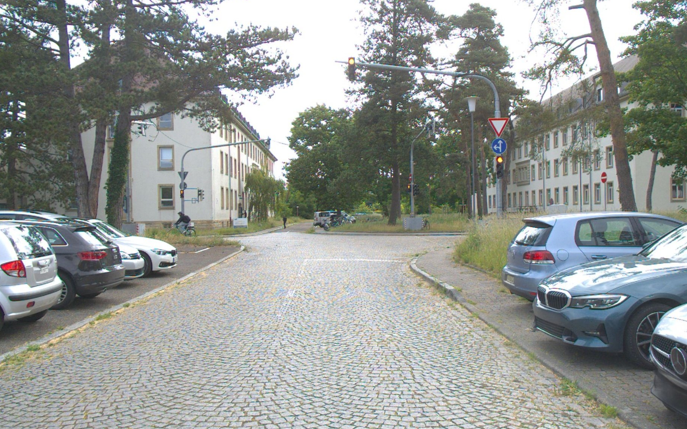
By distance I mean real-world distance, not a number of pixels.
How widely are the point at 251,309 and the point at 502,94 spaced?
38188mm

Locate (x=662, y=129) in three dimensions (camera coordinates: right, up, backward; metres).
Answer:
(16.64, 4.23, -31.44)

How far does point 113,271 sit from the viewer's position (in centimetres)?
1078

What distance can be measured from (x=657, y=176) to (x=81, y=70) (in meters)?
52.4

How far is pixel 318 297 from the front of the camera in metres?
11.1

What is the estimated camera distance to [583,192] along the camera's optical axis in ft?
228

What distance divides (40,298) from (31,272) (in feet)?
1.23

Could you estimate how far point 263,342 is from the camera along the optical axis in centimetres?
732

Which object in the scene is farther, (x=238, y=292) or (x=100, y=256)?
(x=238, y=292)

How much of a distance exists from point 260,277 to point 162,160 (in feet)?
146

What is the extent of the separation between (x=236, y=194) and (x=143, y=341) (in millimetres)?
64696

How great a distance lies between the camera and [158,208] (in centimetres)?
5645

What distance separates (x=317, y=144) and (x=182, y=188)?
906 inches

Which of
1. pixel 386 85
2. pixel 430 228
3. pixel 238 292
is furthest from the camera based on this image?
pixel 386 85

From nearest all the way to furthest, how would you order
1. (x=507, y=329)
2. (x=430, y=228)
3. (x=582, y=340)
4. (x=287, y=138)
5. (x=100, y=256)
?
(x=582, y=340), (x=507, y=329), (x=100, y=256), (x=430, y=228), (x=287, y=138)

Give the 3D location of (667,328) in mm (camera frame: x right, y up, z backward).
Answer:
(2411, -809, -4482)

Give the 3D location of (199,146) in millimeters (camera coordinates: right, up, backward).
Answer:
(-13319, 5973, -56501)

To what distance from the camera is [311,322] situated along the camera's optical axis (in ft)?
28.4

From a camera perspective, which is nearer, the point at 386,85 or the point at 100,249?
the point at 100,249

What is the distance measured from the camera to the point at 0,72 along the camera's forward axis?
83.4ft

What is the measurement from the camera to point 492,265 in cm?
1411

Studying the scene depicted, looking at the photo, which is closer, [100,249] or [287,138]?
[100,249]

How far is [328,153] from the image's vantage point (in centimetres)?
6255
